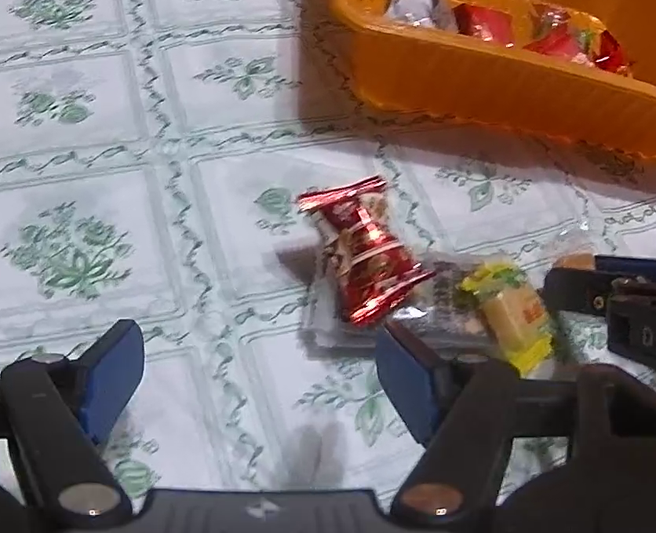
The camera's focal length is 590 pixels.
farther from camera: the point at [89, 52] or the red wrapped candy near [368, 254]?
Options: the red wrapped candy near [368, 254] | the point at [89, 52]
the point at [89, 52]

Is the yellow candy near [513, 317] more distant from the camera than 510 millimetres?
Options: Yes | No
No

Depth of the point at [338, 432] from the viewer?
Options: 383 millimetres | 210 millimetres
210 millimetres

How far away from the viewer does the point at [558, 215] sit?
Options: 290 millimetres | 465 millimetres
290 millimetres

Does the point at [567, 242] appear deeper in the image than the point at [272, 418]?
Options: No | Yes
Yes

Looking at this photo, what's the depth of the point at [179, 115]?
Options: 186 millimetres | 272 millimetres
272 millimetres

